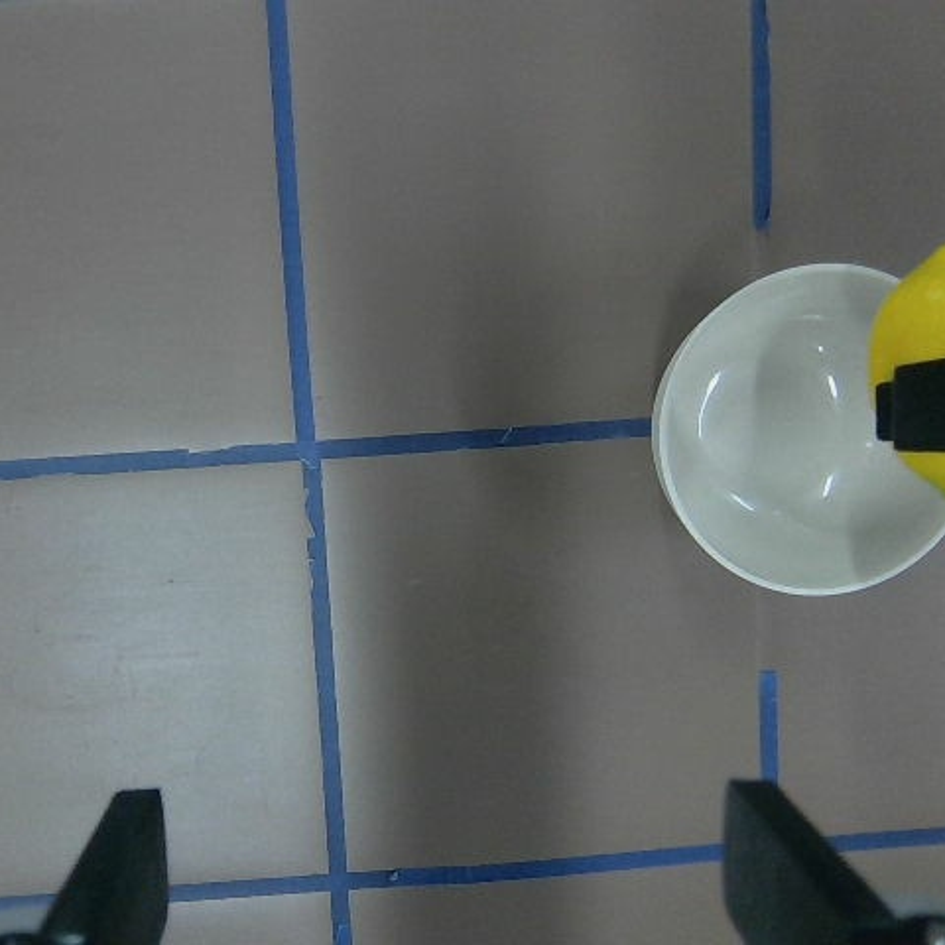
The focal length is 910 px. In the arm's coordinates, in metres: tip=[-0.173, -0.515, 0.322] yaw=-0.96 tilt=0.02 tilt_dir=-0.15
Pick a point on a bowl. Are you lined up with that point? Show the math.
Bowl: pixel (764, 483)
Going straight down, the gripper lands at: (382, 528)
Offset right in the image ≈ 0.203 m
Offset up in the image ≈ 0.023 m
Image right, in the arm's axes = (cos(yaw), sin(yaw)) = (cos(-0.96), sin(-0.96)) = (0.574, -0.819)
Image up, in the arm's axes = (-sin(yaw), cos(yaw)) = (0.819, 0.574)
Move = offset right × image right + offset up × image up = 0.203 × (0.574, -0.819) + 0.023 × (0.819, 0.574) = (0.135, -0.153) m
Goal = tip + move = (-0.173, -0.515) + (0.135, -0.153) = (-0.038, -0.668) m
Length of the move = √(0.135² + (-0.153)²) = 0.204 m
Lined up (within 0.02 m)? 0.204 ≥ 0.02, so no
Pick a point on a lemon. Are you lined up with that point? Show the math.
Lemon: pixel (942, 317)
Going straight down, the gripper lands at: (382, 528)
Offset right in the image ≈ 0.188 m
Offset up in the image ≈ 0.097 m
Image right, in the arm's axes = (cos(yaw), sin(yaw)) = (cos(-0.96), sin(-0.96)) = (0.574, -0.819)
Image up, in the arm's axes = (-sin(yaw), cos(yaw)) = (0.819, 0.574)
Move = offset right × image right + offset up × image up = 0.188 × (0.574, -0.819) + 0.097 × (0.819, 0.574) = (0.187, -0.098) m
Goal = tip + move = (-0.173, -0.515) + (0.187, -0.098) = (0.014, -0.613) m
Length of the move = √(0.187² + (-0.098)²) = 0.211 m
Lined up (within 0.02 m)? 0.211 ≥ 0.02, so no
